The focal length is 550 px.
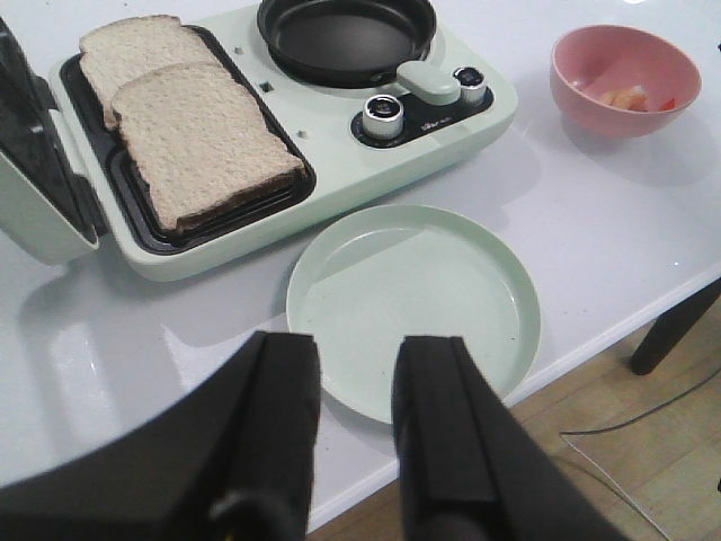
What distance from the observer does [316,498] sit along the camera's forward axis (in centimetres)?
34.5

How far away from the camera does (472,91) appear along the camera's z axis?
1.502ft

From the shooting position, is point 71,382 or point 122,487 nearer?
point 122,487

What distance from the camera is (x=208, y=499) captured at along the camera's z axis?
7.0 centimetres

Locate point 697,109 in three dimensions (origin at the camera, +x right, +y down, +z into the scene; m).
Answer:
(0.344, -0.138, 0.569)

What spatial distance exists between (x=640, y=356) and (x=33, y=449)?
3.956 feet

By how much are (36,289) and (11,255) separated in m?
0.042

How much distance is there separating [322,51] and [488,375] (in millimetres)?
326

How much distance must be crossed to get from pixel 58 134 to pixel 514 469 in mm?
428

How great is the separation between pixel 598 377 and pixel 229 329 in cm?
108.1

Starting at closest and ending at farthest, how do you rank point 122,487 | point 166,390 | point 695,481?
point 122,487 < point 166,390 < point 695,481

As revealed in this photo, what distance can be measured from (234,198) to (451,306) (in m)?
0.179

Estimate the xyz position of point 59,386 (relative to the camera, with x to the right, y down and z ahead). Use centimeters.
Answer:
(-20.7, 9.6, 38.2)

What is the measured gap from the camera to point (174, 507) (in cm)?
6.0

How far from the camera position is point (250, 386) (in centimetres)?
9.4

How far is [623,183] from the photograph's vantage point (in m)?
0.507

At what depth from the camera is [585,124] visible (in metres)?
0.512

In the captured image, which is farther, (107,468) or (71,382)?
(71,382)

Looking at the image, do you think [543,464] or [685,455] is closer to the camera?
[543,464]

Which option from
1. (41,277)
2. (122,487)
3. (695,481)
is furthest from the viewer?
(695,481)

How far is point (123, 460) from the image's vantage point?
6.9 centimetres

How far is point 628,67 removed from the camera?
1.847ft

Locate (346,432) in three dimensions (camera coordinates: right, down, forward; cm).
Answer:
(-1.0, 12.4, 36.8)
